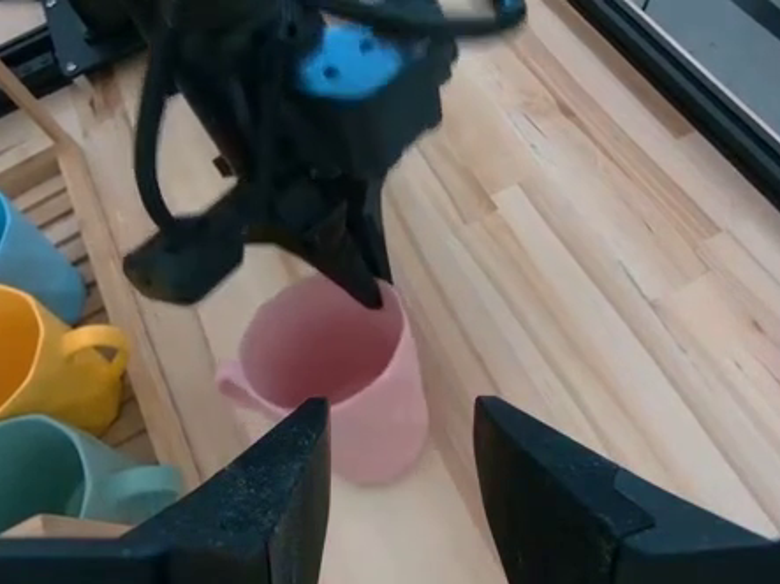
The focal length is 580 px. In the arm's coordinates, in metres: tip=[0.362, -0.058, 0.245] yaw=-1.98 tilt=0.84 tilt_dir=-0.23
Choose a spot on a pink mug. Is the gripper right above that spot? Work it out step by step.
Pink mug: at (326, 349)
Going straight down, the gripper lands at: (459, 545)
Offset right in the picture ≈ -0.067 m
Offset up in the picture ≈ 0.104 m
Picture right, in the arm's axes = (cos(yaw), sin(yaw)) = (cos(-1.98), sin(-1.98)) = (-0.398, -0.917)
Picture up, in the arm's axes = (-sin(yaw), cos(yaw)) = (0.917, -0.398)
Move = offset right * picture right + offset up * picture up = -0.067 * (-0.398, -0.917) + 0.104 * (0.917, -0.398) = (0.122, 0.020) m
New position = tip + move = (0.362, -0.058) + (0.122, 0.020) = (0.484, -0.038) m
Length of the move = sqrt(0.122^2 + 0.020^2) = 0.124 m
Lined up (within 0.02 m)? 0.124 >= 0.02, so no
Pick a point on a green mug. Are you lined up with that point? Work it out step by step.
Green mug: at (36, 467)
Going straight down, the gripper lands at: (459, 545)
Offset right in the picture ≈ -0.229 m
Offset up in the picture ≈ 0.037 m
Picture right, in the arm's axes = (cos(yaw), sin(yaw)) = (cos(-1.98), sin(-1.98)) = (-0.398, -0.917)
Picture up, in the arm's axes = (-sin(yaw), cos(yaw)) = (0.917, -0.398)
Move = offset right * picture right + offset up * picture up = -0.229 * (-0.398, -0.917) + 0.037 * (0.917, -0.398) = (0.125, 0.195) m
New position = tip + move = (0.362, -0.058) + (0.125, 0.195) = (0.487, 0.137) m
Length of the move = sqrt(0.125^2 + 0.195^2) = 0.232 m
Lined up (within 0.02 m)? 0.232 >= 0.02, so no
